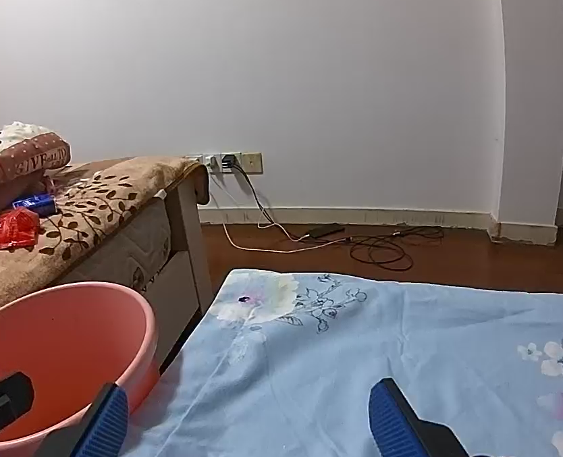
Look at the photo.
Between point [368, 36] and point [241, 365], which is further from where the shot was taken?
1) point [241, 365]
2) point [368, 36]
2
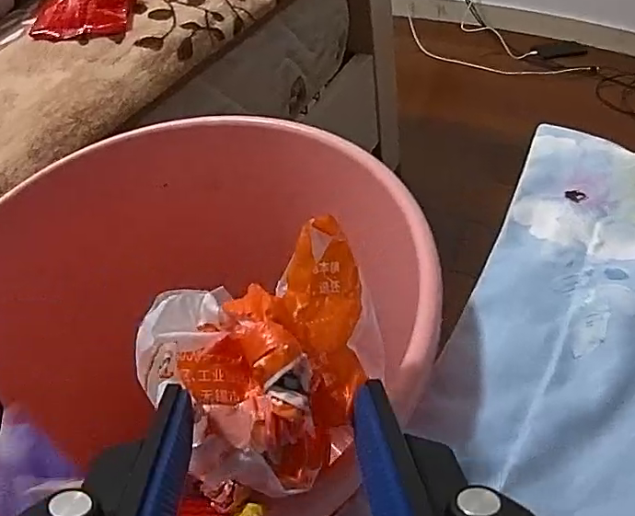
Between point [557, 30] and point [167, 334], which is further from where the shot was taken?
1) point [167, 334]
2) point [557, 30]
2
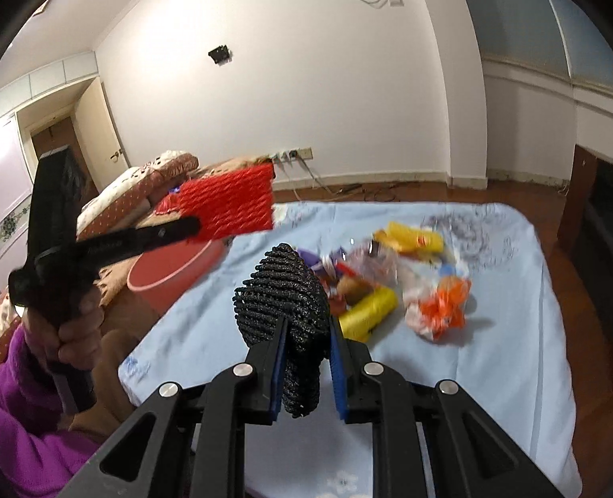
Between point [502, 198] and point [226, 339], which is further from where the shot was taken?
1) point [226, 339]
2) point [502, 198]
2
